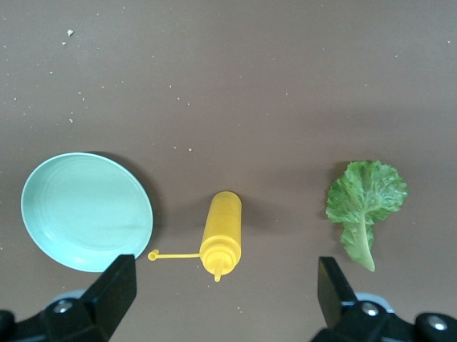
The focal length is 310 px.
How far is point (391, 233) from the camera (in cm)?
49.9
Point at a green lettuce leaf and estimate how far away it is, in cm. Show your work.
Pixel: (370, 191)
Opposite edges: (344, 246), (381, 163)
Apparent size = √((381 - 344)² + (246 - 163)²) = 91 px
Actual size ≈ 14.0 cm
Depth = focal length · actual size / apparent size = 310 · 14.0 / 91 = 47.7 cm
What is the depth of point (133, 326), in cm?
55.0
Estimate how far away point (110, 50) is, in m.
0.425
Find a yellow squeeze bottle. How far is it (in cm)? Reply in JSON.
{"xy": [220, 249], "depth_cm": 34.2}
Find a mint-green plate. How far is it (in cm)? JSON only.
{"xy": [86, 209], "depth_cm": 48.5}
